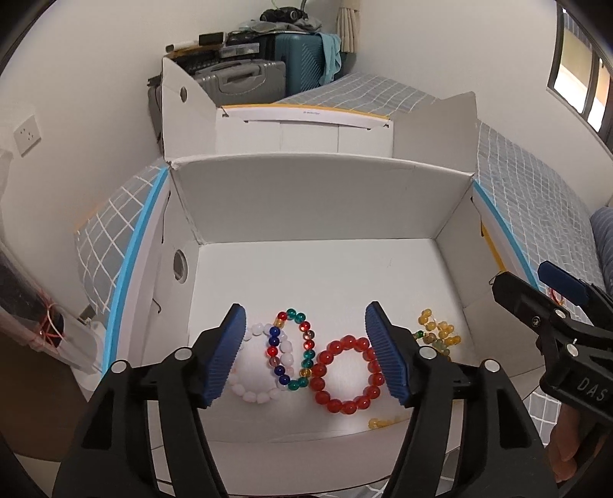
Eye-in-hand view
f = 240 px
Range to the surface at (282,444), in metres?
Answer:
Approximately 0.157 metres.
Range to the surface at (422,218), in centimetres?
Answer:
It's about 27.1 centimetres away.
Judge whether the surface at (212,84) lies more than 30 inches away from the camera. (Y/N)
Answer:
N
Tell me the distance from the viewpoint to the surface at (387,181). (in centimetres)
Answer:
It's about 22.1 centimetres away.
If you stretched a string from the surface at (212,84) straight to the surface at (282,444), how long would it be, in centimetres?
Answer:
Around 74.7 centimetres, point to point.
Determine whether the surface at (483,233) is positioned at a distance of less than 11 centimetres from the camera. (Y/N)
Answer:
N
